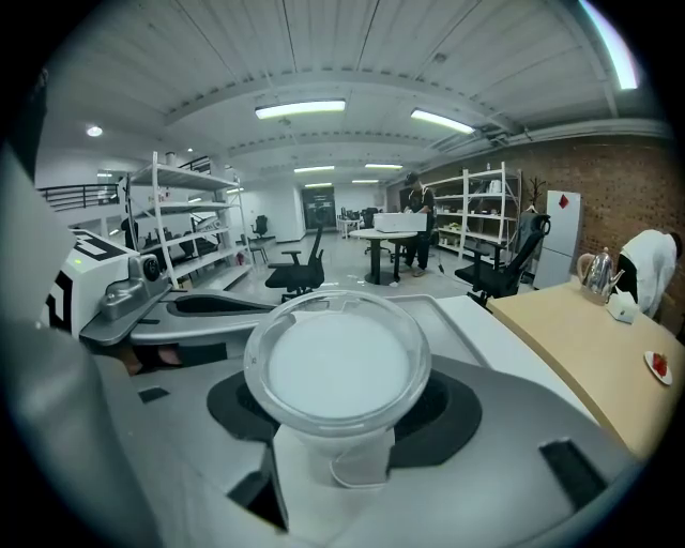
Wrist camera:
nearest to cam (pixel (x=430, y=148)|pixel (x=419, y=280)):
pixel (x=419, y=280)
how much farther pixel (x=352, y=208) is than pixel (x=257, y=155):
2.18m
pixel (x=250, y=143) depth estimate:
2.84m
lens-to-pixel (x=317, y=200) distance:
5.67m
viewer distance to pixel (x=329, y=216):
5.84m
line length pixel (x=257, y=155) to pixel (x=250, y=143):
0.66m
